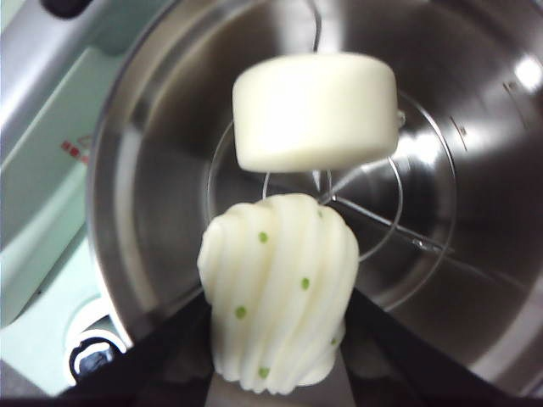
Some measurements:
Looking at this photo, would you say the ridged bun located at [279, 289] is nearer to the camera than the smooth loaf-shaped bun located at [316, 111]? Yep
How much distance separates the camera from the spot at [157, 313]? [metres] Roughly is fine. That's 0.12 metres.
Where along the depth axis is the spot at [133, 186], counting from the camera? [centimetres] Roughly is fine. Around 13 centimetres.
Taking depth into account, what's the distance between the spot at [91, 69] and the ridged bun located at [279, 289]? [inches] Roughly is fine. Close to 5 inches.
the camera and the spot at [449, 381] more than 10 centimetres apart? Nope
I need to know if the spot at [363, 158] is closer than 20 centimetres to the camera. Yep
